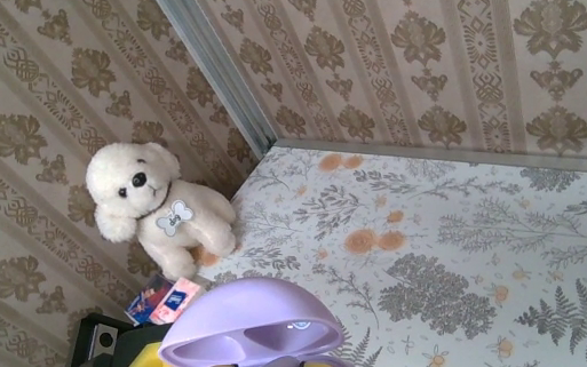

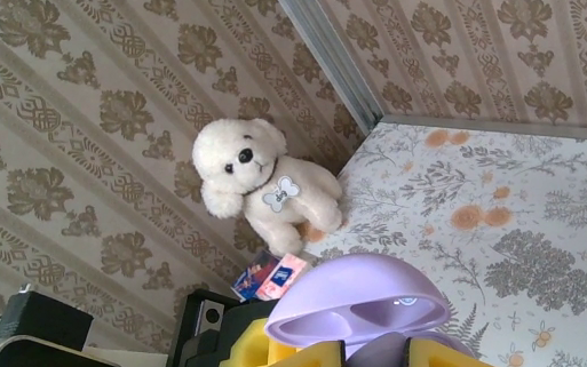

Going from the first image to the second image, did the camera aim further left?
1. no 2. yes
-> 2
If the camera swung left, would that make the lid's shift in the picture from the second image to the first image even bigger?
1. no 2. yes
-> 1
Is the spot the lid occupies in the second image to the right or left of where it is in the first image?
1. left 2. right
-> 2
